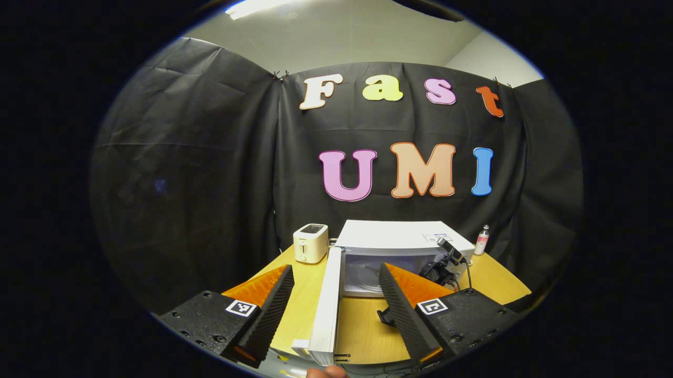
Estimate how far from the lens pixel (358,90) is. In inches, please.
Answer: 31.6 inches
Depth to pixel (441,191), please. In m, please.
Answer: 0.724 metres
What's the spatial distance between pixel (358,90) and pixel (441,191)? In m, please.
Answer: 0.781 metres
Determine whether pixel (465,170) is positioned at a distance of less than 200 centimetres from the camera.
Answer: yes
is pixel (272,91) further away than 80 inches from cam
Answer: no
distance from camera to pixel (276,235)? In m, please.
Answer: 1.012 metres
